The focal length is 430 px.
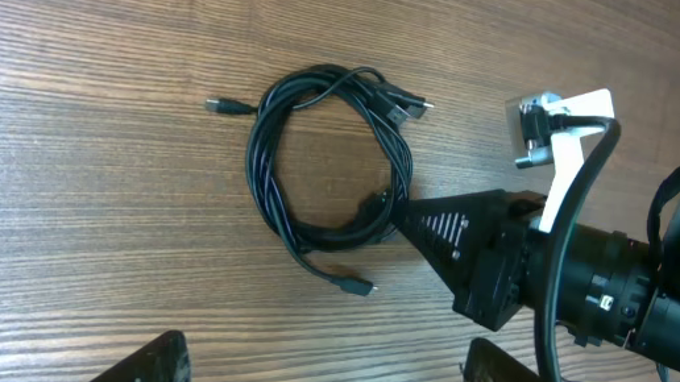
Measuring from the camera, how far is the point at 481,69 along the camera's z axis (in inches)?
13.98

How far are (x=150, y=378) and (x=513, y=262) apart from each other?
19.0 cm

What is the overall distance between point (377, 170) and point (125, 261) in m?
0.18

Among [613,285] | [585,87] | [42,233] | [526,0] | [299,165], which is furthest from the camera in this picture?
[585,87]

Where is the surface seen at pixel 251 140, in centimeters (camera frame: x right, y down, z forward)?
(-5.7, -3.2, 27.5)

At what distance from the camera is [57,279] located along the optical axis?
9.28 inches

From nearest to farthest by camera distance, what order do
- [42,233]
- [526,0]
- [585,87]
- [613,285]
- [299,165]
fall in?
1. [613,285]
2. [42,233]
3. [299,165]
4. [526,0]
5. [585,87]

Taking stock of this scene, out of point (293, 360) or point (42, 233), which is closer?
point (42, 233)

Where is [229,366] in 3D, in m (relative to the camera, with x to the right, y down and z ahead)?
(-0.073, 0.117, 0.279)

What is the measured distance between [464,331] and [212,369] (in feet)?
0.69

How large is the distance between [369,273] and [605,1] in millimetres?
347

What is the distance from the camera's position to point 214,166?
0.27m

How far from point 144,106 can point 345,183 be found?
0.14 meters

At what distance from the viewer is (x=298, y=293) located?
0.975ft

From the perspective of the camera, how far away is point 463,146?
0.35m

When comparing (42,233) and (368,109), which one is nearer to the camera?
(42,233)

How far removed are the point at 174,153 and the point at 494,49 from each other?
0.879ft

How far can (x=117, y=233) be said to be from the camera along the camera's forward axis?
0.25 meters

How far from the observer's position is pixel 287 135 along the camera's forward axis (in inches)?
11.37

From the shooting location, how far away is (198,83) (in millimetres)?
263

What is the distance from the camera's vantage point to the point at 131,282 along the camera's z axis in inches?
9.92

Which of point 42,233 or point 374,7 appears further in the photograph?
point 374,7

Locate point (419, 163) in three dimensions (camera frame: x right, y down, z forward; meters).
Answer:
(0.062, -0.021, 0.334)
